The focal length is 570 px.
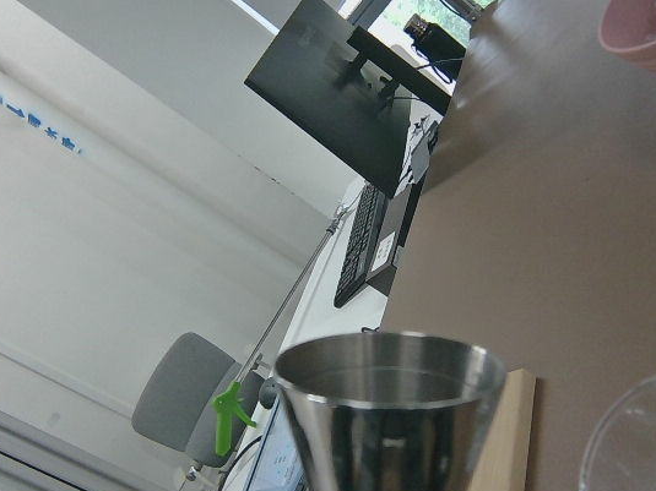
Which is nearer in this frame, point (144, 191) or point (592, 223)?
point (592, 223)

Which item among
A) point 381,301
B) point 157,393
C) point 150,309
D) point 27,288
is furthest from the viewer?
point 150,309

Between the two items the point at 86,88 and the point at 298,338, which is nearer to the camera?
the point at 298,338

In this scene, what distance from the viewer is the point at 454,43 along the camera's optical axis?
1.288m

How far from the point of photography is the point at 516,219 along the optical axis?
0.667 metres

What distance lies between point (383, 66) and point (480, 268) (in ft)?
1.946

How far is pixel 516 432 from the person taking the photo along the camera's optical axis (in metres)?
0.453

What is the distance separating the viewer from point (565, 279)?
20.93 inches

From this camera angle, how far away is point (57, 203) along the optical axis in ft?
8.594

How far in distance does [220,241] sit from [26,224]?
83.5 cm

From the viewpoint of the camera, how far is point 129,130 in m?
2.471

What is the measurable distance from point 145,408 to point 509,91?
189.7 cm

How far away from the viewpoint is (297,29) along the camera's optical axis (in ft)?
3.688

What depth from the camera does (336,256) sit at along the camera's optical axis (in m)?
1.543

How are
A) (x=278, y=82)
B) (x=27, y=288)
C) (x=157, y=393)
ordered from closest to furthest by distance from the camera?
(x=278, y=82) → (x=157, y=393) → (x=27, y=288)

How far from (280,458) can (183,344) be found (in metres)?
1.363

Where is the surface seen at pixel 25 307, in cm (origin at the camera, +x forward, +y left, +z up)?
(238.3, 126.1, -26.1)

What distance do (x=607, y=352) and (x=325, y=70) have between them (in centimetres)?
80.1

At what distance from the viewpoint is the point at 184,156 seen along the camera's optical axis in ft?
8.188

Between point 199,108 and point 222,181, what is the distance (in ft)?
1.070

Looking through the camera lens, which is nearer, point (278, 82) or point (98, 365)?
point (278, 82)

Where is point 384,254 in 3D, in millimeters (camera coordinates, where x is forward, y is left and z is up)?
(1065, -106, -16)

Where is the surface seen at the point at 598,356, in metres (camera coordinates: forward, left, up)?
(0.446, -0.214, -0.088)
